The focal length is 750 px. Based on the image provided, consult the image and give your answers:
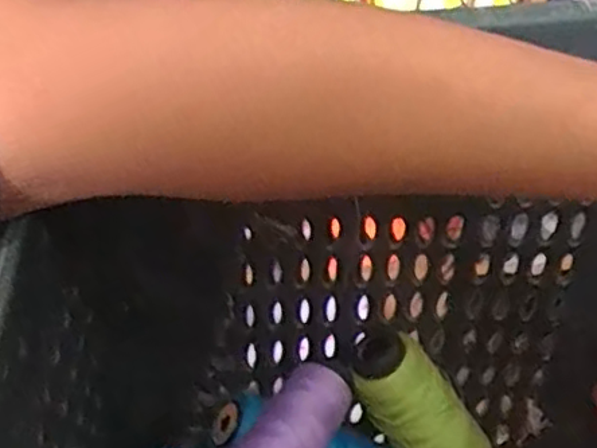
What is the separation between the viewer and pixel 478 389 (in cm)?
48.0

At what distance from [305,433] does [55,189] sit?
0.22m

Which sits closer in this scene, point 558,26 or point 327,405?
point 558,26

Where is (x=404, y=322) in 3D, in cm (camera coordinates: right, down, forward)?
(6.3, 5.9, 44.9)

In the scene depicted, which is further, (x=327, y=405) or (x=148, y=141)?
(x=327, y=405)

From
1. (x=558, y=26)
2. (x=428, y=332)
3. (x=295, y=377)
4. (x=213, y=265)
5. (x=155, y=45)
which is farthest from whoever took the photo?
(x=428, y=332)

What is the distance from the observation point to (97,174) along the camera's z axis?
0.22 meters

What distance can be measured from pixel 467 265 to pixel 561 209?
59mm

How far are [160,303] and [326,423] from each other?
4.34 inches

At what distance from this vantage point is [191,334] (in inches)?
15.31

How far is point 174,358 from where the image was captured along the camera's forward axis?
0.39 m

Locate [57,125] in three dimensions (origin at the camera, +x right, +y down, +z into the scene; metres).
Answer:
(-0.067, -0.027, 0.205)

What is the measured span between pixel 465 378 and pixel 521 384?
3.6 cm

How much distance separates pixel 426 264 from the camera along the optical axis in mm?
422

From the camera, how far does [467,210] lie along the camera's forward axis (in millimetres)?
394

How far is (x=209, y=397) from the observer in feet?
1.40

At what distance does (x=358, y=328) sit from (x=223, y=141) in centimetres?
25.4

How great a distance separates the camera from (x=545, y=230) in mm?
405

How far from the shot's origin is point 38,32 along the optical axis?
0.21m

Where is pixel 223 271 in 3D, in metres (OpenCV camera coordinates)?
(-0.038, 0.024, 0.379)

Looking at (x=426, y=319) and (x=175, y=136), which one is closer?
(x=175, y=136)

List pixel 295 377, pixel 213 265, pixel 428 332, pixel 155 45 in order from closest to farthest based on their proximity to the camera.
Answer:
1. pixel 155 45
2. pixel 213 265
3. pixel 295 377
4. pixel 428 332

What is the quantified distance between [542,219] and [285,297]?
14.5 cm
